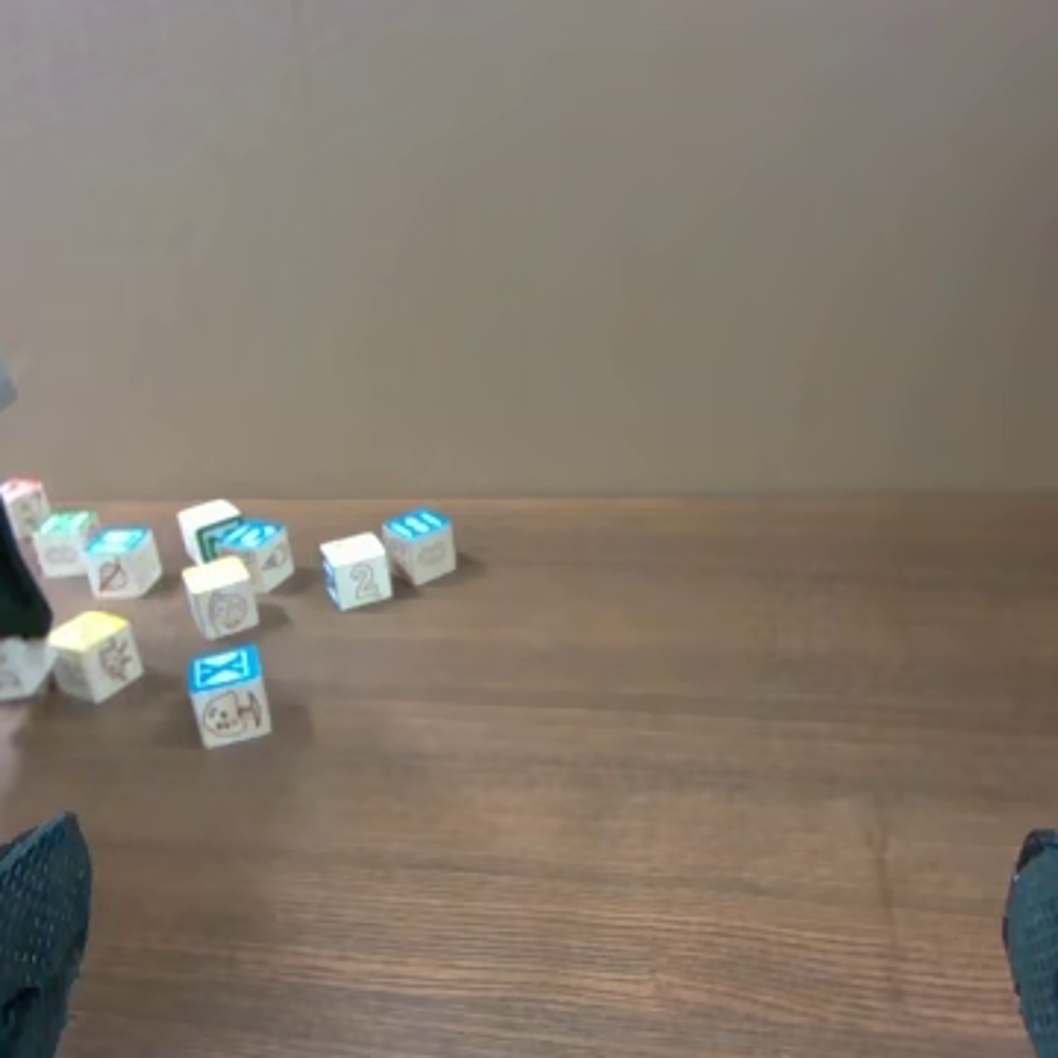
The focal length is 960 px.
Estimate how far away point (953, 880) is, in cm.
32.5
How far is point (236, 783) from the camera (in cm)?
39.4
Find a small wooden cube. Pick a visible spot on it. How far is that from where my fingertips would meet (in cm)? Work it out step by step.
Where the fingertips would meet: pixel (547, 876), depth: about 9.5 cm
Small wooden cube: pixel (98, 656), depth: about 45.1 cm
Ahead = object depth - fingertip depth = 45.1 - 9.5 = 35.6 cm
Right of the fingertips: about -21.4 cm
Down from the fingertips: about 2.7 cm
Distance = sqrt(ahead^2 + right^2 + down^2) = sqrt(35.6^2 + (-21.4)^2 + 2.7^2) = 41.6 cm
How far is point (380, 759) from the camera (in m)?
0.403
